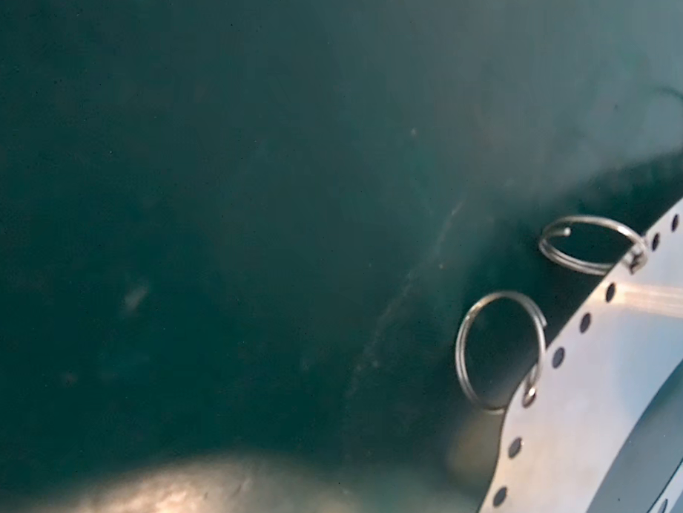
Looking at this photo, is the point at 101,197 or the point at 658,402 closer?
the point at 101,197

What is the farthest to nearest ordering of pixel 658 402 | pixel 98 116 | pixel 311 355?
pixel 658 402, pixel 311 355, pixel 98 116

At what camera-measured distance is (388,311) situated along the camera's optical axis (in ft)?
0.303

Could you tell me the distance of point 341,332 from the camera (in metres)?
0.089

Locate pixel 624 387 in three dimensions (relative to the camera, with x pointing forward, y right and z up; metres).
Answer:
(0.132, 0.085, -0.037)

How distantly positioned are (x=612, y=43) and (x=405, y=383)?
78 mm

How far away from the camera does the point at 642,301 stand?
120 mm

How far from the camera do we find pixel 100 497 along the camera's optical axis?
0.081m

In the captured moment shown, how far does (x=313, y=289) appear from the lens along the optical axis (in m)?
0.085

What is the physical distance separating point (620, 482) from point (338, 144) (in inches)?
6.42

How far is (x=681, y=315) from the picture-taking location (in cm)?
13.7

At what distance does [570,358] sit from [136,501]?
0.298 feet

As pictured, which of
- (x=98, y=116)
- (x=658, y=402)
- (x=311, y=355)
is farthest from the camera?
(x=658, y=402)

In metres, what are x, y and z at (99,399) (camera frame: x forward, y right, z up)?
(0.077, -0.031, -0.019)

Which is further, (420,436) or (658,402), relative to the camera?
(658,402)

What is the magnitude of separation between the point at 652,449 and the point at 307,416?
0.502ft

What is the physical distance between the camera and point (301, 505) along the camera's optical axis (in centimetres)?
9.8

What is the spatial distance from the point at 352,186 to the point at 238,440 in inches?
1.70

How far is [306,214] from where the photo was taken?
0.081m

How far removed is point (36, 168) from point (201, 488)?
50 mm

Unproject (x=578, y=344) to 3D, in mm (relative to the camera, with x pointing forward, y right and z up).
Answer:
(110, 58, -20)

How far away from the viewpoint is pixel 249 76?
0.072 m

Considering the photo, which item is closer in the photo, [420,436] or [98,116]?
[98,116]
